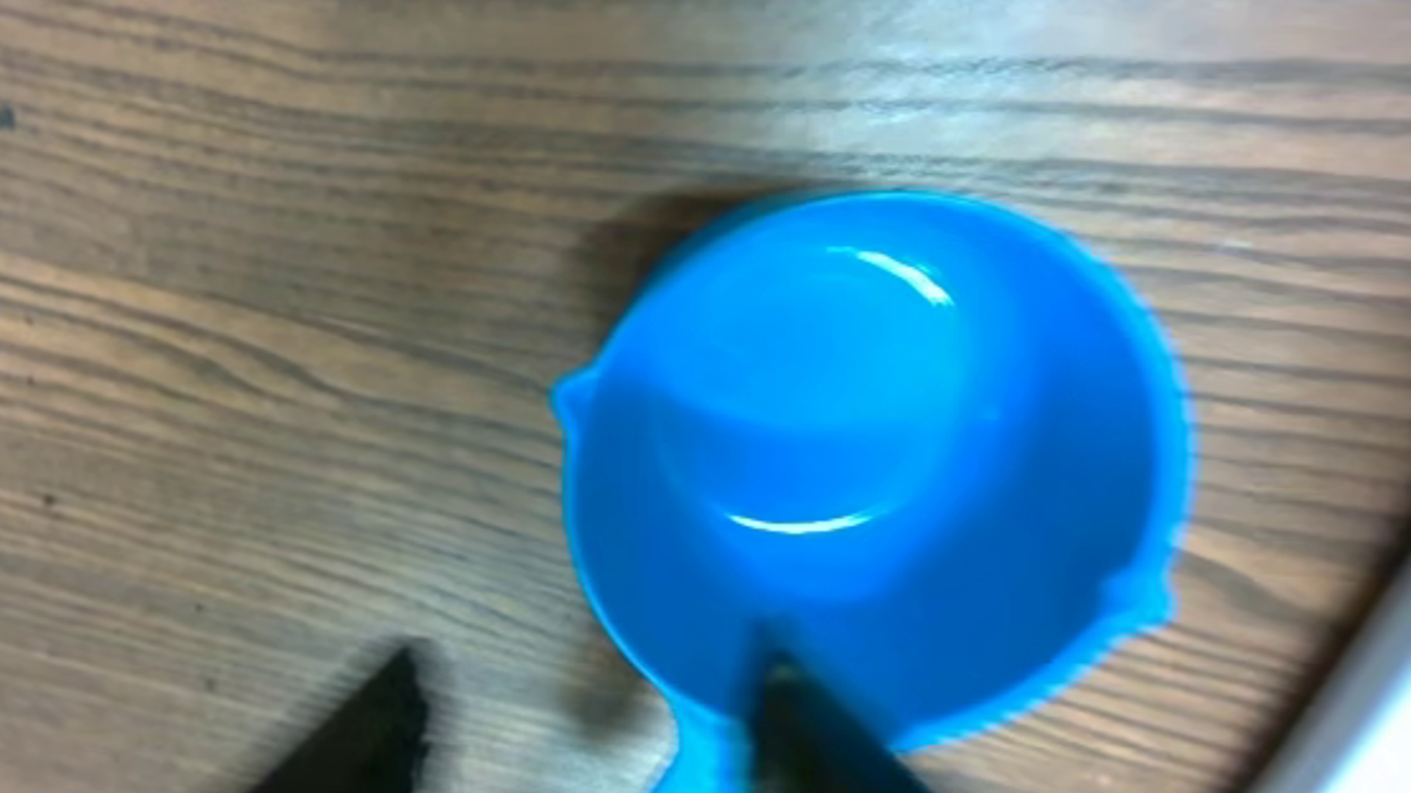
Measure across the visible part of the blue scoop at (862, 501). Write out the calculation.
Actual size ~ 8.2 cm
Endpoints: (574, 554), (1187, 443)
Apparent size = sqrt((1187 - 574)**2 + (554 - 443)**2) = 623 px
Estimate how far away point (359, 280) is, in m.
0.162
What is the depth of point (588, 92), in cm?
14.8
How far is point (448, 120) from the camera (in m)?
0.151
